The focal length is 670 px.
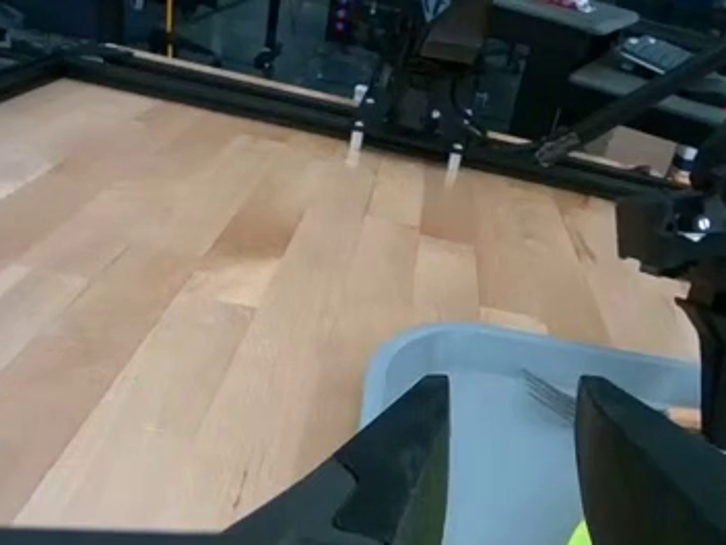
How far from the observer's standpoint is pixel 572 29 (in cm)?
107.7

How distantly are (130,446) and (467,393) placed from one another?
0.17 m

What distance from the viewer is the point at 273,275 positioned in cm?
46.4

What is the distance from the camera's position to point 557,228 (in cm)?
64.1

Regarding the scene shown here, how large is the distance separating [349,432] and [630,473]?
0.27m

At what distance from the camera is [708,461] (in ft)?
0.23

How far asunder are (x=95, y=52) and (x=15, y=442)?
0.64 metres

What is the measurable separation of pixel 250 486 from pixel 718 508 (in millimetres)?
258

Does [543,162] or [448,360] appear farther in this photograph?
[543,162]

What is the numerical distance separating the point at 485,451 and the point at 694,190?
16.7 cm

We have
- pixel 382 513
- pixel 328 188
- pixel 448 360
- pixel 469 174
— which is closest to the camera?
pixel 382 513

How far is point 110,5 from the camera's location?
221.4cm

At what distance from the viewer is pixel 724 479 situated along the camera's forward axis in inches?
2.55

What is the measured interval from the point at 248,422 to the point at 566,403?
0.593 feet

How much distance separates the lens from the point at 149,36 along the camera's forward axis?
2.65 meters

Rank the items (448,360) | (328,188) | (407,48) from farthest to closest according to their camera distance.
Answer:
(407,48), (328,188), (448,360)

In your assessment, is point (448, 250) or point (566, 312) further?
point (448, 250)

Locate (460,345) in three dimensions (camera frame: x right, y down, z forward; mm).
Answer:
(58, 43, 389)

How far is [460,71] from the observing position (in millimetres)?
715

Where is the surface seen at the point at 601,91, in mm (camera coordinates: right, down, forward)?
(392, -297, 1061)

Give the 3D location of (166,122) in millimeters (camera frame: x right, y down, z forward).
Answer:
(-196, -151, 708)

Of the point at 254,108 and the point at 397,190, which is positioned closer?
the point at 397,190

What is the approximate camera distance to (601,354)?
394 mm
